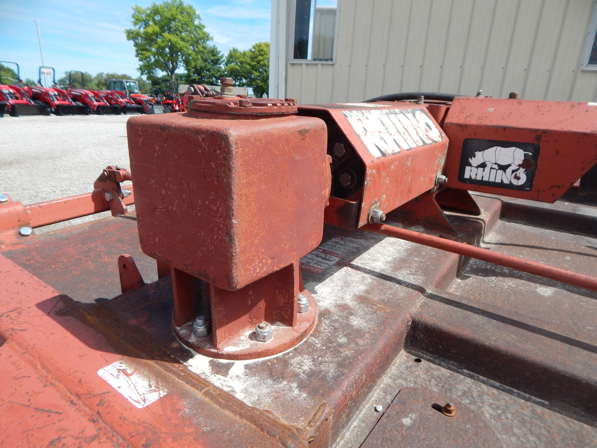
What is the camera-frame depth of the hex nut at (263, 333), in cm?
67.0
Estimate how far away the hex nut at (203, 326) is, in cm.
67.8
